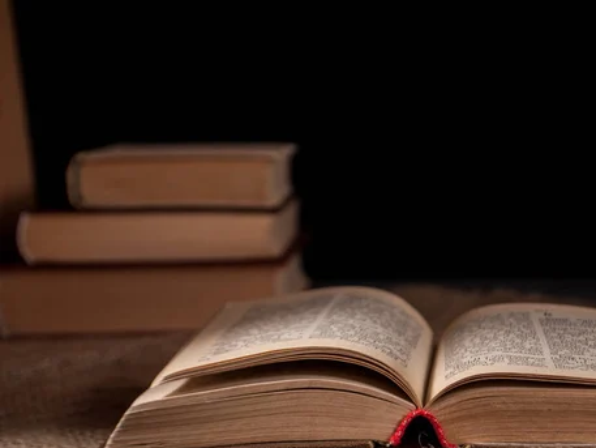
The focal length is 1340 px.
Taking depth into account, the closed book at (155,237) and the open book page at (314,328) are 24 cm apart.
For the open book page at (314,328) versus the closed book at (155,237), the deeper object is the closed book.
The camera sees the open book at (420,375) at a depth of 60 cm.
